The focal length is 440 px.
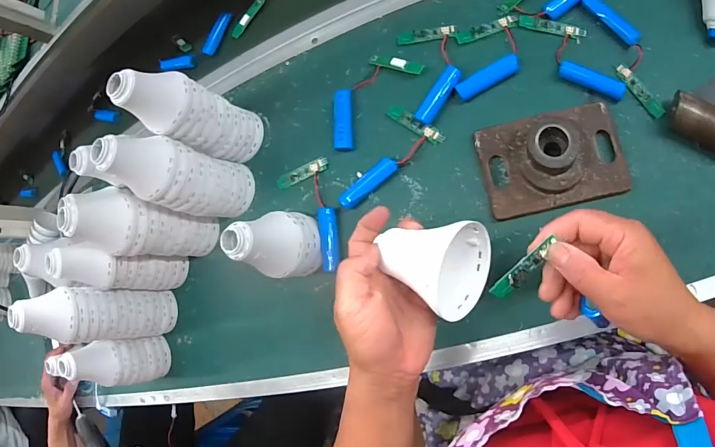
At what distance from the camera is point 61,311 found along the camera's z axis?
37.4cm

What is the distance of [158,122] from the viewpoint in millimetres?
372

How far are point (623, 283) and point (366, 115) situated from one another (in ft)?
1.015

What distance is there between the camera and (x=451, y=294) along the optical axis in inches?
11.57

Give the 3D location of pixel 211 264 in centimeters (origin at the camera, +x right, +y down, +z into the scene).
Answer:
(-18.1, 4.9, 51.7)

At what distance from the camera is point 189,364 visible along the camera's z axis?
525mm

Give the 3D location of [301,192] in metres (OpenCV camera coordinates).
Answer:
(-0.061, -0.034, 0.474)

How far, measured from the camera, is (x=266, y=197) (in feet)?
1.616

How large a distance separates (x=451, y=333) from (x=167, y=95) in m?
0.344

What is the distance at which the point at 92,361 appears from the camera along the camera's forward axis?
42.8 centimetres

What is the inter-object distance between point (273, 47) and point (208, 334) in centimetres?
36.3

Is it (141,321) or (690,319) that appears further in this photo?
(141,321)

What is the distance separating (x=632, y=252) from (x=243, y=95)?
0.462 meters

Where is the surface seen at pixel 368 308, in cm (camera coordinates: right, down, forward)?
(0.7, 5.5, 28.0)

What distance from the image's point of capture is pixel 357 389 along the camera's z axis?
11.50 inches

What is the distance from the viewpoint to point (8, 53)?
85.0 cm

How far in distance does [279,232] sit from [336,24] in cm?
25.7

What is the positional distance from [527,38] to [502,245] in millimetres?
209

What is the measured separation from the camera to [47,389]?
57.8 cm
